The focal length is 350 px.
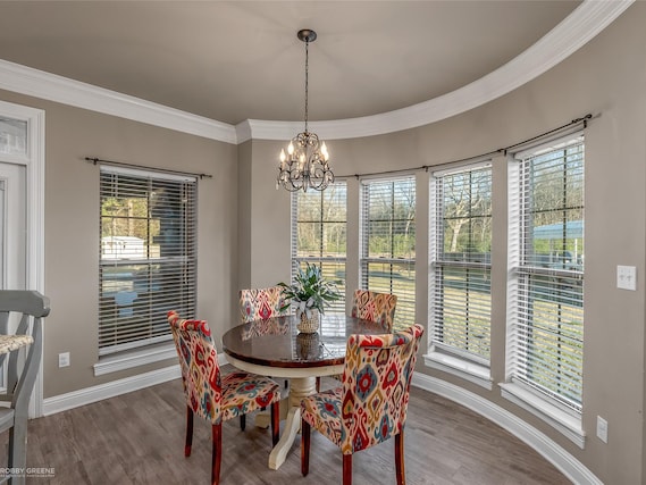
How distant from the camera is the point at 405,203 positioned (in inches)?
144

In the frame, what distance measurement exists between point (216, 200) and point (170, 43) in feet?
6.14

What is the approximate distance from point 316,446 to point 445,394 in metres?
1.42

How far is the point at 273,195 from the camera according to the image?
411cm

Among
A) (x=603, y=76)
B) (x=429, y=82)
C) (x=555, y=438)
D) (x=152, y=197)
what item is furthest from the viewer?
(x=152, y=197)

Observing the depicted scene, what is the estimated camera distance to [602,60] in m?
1.93

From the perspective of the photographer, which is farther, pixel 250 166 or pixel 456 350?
pixel 250 166

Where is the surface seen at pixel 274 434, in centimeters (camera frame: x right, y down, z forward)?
(-33, 130, 241)

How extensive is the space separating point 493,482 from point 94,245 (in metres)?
3.63

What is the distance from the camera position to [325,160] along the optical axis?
2.44 meters

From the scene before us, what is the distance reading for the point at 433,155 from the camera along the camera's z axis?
3.35 meters

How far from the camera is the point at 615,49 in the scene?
72.1 inches

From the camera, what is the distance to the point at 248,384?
93.5 inches

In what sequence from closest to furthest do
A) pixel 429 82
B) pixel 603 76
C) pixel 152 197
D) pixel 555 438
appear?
pixel 603 76
pixel 555 438
pixel 429 82
pixel 152 197

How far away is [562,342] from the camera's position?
2.33m

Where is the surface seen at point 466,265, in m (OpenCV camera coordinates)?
(1.30, 0.20, 3.14)

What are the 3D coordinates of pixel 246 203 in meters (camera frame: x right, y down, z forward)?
(-0.88, -0.45, 4.13)

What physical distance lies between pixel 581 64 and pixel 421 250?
1.90m

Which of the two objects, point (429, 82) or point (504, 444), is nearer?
point (504, 444)

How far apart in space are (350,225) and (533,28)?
92.6 inches

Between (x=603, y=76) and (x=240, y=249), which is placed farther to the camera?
(x=240, y=249)

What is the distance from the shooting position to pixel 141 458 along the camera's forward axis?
7.82ft

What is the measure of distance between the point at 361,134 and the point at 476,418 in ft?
9.65
